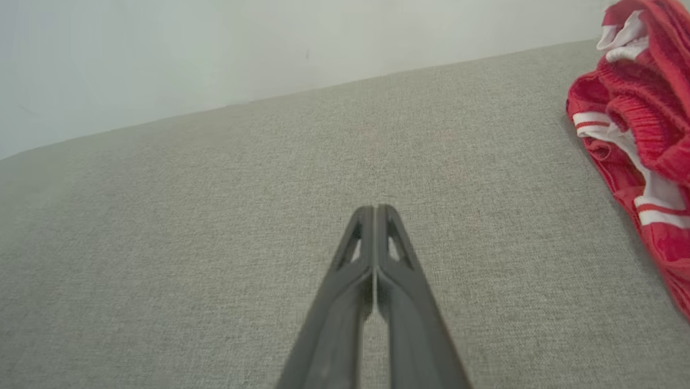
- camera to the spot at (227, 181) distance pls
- roughly 30.1 cm
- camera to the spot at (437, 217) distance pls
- roughly 20.5 cm
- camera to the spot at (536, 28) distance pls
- roughly 52.9 cm
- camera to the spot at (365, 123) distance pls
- roughly 31.7 cm
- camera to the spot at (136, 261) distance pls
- roughly 25.5 cm
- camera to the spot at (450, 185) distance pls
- roughly 22.2 cm
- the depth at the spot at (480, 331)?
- roughly 15.2 cm
